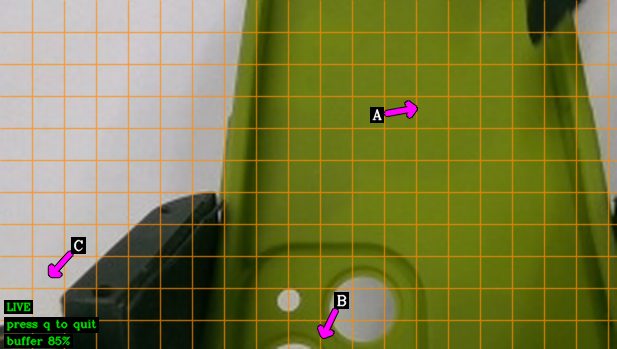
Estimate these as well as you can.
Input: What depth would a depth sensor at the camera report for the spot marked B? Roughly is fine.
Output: Around 9 centimetres.
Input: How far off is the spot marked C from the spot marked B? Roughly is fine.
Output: About 19 centimetres apart.
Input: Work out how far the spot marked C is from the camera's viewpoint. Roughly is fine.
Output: Its depth is about 23 centimetres.
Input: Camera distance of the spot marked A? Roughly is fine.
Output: 10 centimetres from the camera.
